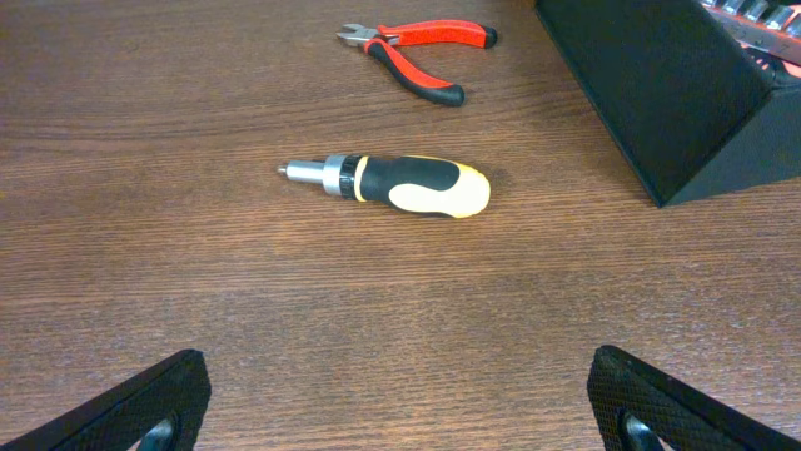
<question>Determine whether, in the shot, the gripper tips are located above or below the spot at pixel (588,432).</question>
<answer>above</answer>
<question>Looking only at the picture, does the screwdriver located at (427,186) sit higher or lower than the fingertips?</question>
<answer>higher</answer>
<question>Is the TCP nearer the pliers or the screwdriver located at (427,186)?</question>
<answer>the screwdriver</answer>
